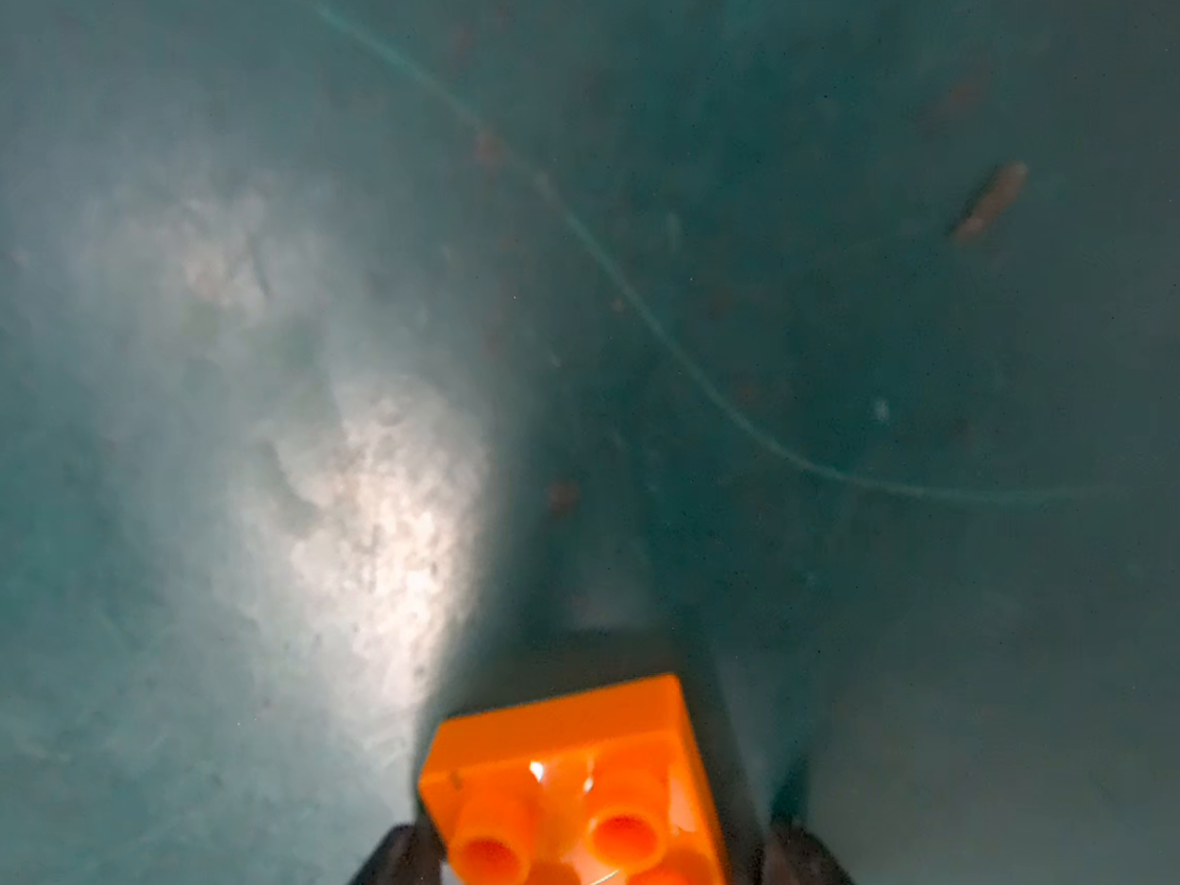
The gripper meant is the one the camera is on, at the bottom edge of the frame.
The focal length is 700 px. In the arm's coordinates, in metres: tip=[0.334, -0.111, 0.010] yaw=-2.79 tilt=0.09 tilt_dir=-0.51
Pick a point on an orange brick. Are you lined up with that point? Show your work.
Orange brick: pixel (562, 788)
Where the gripper would land: (609, 878)
Offset right in the picture: about -0.005 m
Offset up in the picture: about 0.022 m
Picture right, in the arm's axes = (cos(yaw), sin(yaw)) = (cos(-2.79), sin(-2.79)) = (-0.939, -0.344)
Picture up, in the arm's axes = (-sin(yaw), cos(yaw)) = (0.344, -0.939)
Move = offset right * picture right + offset up * picture up = -0.005 * (-0.939, -0.344) + 0.022 * (0.344, -0.939) = (0.012, -0.019) m
Goal = tip + move = (0.334, -0.111) + (0.012, -0.019) = (0.346, -0.130) m
Length of the move = sqrt(0.012^2 + (-0.019)^2) = 0.022 m
Lined up (within 0.02 m)? 0.022 >= 0.02, so no
